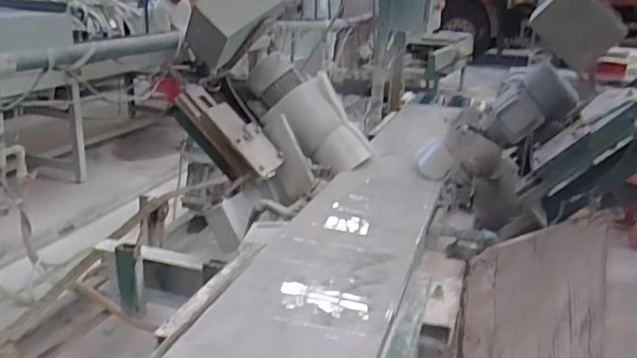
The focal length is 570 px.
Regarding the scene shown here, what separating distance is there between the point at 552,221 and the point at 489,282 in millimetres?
244

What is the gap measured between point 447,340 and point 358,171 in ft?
2.15

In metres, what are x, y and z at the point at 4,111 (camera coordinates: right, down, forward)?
(-1.084, -0.231, 1.952)

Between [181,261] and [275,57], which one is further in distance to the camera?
[275,57]

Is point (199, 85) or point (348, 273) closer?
point (348, 273)

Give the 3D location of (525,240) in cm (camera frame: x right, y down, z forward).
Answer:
(46.7, 14.0, 128.0)

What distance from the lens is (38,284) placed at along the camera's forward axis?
2261mm

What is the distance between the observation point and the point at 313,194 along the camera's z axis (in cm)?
154.2

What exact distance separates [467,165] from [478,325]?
1.516ft

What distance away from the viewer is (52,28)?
2013 millimetres

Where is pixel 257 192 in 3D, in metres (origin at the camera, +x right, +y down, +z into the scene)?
(-0.176, 0.039, 1.642)

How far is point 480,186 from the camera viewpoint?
156.5 cm

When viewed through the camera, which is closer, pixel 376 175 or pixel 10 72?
pixel 376 175

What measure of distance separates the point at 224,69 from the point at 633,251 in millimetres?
2030

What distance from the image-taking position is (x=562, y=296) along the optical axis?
1393 mm

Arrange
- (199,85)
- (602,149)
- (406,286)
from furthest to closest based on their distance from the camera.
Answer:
(199,85) → (602,149) → (406,286)

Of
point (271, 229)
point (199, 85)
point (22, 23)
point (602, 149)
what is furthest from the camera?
point (22, 23)

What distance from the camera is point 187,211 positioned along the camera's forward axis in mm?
2597

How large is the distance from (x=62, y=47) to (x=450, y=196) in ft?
5.00

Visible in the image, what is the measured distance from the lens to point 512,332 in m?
1.31

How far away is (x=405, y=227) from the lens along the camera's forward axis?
1307 mm

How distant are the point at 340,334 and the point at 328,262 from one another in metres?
0.25

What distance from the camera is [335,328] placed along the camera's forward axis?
916 millimetres
